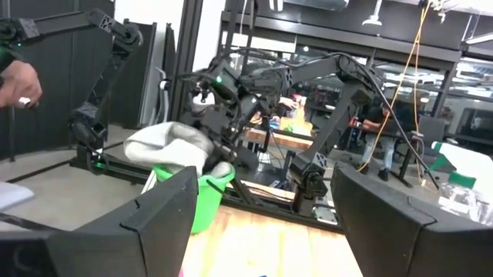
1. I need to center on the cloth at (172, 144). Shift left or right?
left
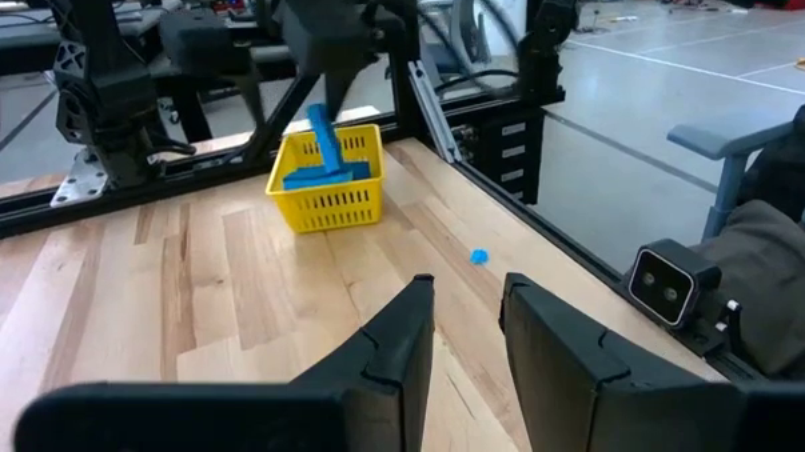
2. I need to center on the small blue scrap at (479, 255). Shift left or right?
right
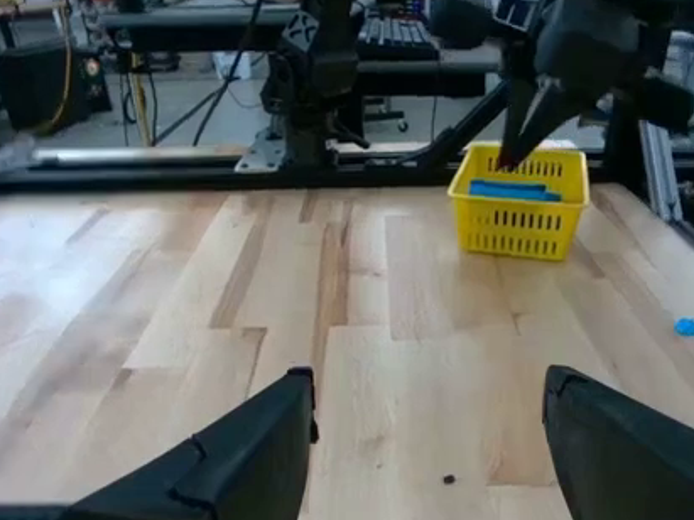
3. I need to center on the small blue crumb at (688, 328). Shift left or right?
right
